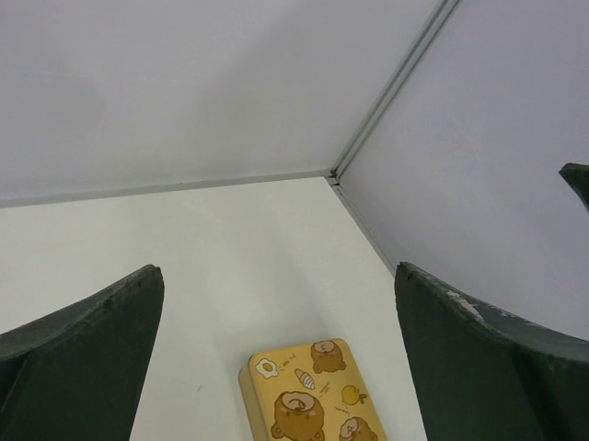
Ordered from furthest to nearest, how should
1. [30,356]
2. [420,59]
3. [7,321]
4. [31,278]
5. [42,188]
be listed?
1. [420,59]
2. [42,188]
3. [31,278]
4. [7,321]
5. [30,356]

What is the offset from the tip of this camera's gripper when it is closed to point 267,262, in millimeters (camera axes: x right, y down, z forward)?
(-49, 65, 644)

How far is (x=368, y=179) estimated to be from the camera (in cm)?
106.7

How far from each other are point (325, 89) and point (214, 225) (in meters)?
0.38

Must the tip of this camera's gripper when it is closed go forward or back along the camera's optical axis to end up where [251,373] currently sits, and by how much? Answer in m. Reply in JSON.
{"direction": "forward", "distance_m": 0.420}

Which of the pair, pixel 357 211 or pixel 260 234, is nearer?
pixel 260 234

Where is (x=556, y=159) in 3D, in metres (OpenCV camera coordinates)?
(0.462, -0.108, 0.711)

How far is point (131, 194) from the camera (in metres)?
0.77

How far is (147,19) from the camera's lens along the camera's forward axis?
0.56 meters

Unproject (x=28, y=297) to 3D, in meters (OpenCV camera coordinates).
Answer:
(-0.392, 0.113, 0.568)

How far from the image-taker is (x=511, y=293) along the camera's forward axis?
809 millimetres

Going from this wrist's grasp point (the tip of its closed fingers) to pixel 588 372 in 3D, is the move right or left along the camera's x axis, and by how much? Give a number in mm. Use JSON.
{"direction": "right", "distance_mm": 47}

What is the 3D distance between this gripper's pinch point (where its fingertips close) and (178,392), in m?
0.51

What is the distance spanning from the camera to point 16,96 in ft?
1.80

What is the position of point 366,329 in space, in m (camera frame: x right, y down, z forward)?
(0.141, 0.215, 0.785)

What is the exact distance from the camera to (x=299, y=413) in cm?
56.4

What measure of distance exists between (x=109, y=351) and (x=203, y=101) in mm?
684

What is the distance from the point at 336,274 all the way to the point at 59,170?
56.4 cm

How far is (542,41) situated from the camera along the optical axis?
703 mm

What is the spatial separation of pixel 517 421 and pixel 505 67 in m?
0.84

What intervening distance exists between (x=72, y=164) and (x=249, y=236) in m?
0.35

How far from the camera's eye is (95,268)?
2.094 feet

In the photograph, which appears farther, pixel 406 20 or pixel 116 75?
pixel 406 20

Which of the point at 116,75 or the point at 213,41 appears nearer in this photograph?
the point at 116,75

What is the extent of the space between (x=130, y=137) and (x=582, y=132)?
77.7 cm

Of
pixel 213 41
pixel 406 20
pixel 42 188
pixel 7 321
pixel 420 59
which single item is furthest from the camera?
pixel 420 59

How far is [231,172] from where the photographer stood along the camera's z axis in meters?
0.92
